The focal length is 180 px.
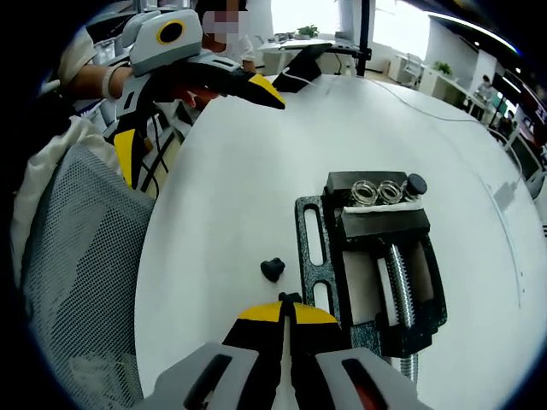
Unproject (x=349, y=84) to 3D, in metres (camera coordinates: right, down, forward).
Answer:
(0.188, -0.375, 0.390)

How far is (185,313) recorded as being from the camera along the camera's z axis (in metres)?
0.13

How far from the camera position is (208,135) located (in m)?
0.27

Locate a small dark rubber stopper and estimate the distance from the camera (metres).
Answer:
(289, 298), 0.128 metres

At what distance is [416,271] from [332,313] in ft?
0.25

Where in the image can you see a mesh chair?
(77, 282)

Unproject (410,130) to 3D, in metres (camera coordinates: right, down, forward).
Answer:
(0.248, -0.167, 0.259)

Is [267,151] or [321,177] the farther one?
[267,151]

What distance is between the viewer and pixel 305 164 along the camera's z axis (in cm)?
21.3

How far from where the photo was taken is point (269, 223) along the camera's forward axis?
173 mm

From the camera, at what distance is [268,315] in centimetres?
8.6

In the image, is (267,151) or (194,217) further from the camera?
(267,151)

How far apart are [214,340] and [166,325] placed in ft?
0.18

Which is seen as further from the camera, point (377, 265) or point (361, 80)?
point (361, 80)

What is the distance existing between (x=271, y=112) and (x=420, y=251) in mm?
314

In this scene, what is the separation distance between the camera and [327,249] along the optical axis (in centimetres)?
14.9

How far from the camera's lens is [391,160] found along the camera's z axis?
0.699 ft

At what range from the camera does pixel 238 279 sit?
5.76 inches

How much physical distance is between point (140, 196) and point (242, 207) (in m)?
0.15

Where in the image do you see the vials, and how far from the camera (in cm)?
(391,192), 12.4 cm
